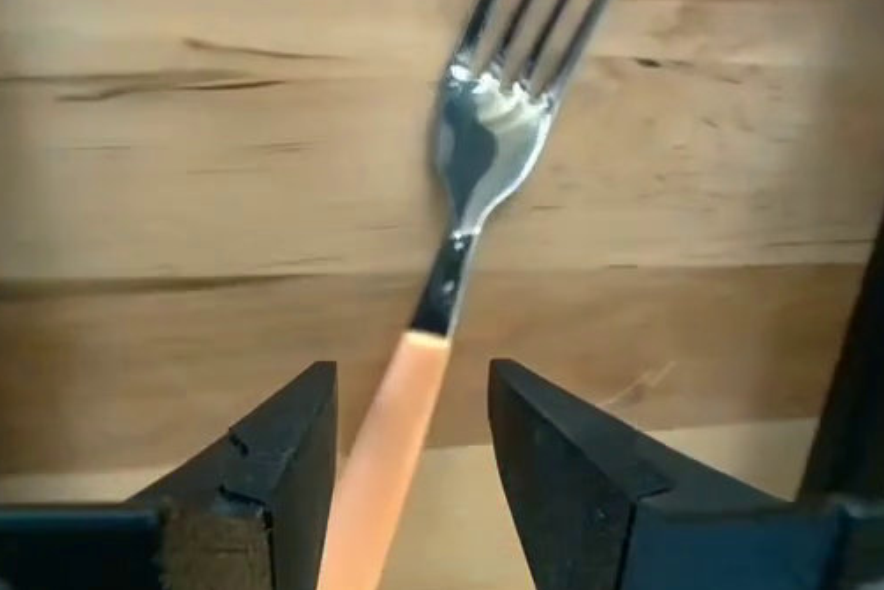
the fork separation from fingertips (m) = 0.06
